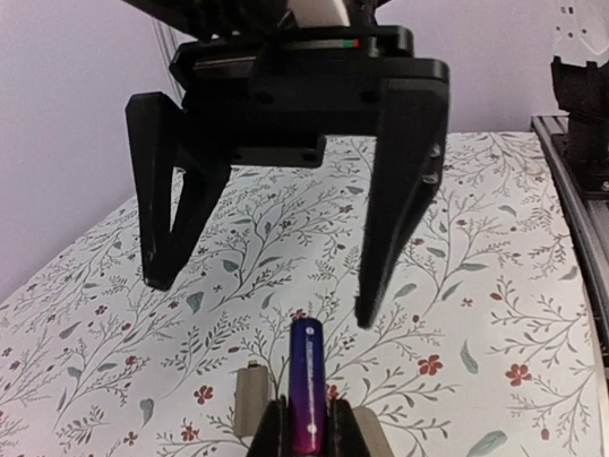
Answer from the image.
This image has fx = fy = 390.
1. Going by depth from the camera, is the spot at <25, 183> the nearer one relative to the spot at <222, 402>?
No.
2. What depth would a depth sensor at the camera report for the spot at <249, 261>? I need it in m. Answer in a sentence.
I'd say 0.415 meters.
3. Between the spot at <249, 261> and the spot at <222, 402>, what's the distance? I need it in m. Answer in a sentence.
It comes to 0.179 meters.
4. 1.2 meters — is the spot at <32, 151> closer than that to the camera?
Yes.
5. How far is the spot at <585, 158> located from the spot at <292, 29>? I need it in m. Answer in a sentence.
It's about 0.451 meters.
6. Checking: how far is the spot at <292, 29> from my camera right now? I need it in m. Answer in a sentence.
The depth is 0.131 meters.
